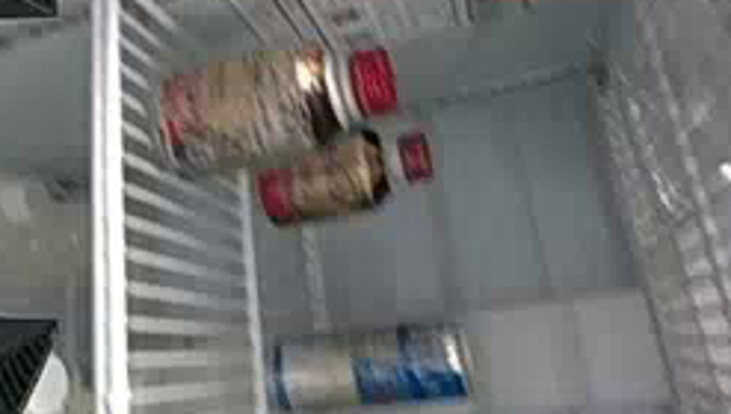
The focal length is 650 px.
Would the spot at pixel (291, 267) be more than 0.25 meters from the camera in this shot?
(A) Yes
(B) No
A
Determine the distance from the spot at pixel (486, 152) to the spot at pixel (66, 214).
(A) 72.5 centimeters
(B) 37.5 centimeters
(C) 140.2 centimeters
B
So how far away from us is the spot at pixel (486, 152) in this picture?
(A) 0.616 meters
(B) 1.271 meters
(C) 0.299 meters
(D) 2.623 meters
A
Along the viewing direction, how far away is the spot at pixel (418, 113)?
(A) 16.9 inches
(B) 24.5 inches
B
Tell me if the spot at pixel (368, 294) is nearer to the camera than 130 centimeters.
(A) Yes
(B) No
A
